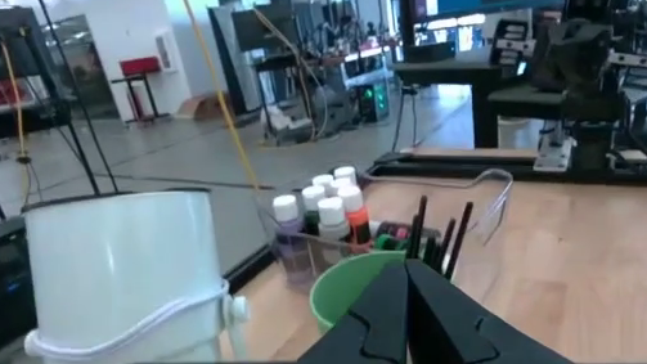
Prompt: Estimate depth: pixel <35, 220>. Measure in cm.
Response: About 24.2 cm

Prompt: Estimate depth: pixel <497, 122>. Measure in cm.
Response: About 110.7 cm

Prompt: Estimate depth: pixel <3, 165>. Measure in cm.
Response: About 351.9 cm

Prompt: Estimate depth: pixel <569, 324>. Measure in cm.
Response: About 34.8 cm

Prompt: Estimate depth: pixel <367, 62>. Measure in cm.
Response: About 517.0 cm

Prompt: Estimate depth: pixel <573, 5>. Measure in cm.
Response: About 45.4 cm

